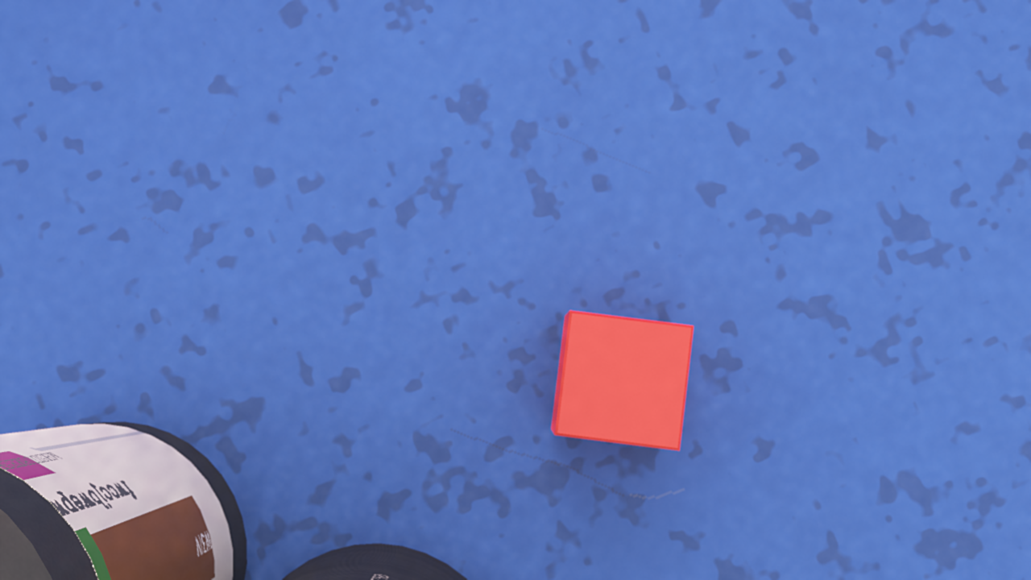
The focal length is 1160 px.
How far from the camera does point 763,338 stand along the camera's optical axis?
0.296 meters

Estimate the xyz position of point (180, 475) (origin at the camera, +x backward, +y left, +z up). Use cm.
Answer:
(-26.5, 7.6, -4.2)

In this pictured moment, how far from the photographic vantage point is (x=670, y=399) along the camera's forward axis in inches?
10.49

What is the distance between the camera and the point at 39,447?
0.222m

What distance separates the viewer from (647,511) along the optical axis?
0.963 ft

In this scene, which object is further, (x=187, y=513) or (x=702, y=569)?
(x=702, y=569)

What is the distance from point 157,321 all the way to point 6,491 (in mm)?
113

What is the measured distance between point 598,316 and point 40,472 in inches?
4.86

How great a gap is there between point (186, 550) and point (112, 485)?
2.6cm

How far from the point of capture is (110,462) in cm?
23.7

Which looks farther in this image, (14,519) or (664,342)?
(664,342)

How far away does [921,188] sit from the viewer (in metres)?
0.299

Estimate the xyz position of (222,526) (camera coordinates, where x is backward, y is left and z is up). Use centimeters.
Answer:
(-27.4, 6.9, -5.6)

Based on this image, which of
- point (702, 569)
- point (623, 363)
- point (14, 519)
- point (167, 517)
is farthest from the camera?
point (702, 569)

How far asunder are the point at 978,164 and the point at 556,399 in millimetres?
125

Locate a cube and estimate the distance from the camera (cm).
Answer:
(622, 380), 26.7 cm

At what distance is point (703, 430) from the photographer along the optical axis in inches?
11.60

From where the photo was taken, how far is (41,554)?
0.180 meters
